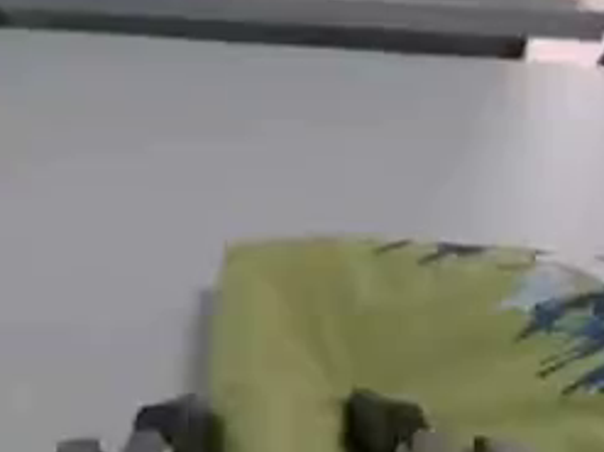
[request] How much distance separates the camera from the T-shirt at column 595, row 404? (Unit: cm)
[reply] 21.6
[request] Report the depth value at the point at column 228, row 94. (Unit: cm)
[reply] 48.8
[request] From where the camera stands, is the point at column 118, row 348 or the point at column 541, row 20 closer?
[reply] point at column 118, row 348
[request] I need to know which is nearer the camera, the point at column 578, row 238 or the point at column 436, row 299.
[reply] point at column 436, row 299
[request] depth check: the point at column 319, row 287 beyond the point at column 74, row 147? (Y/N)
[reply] N
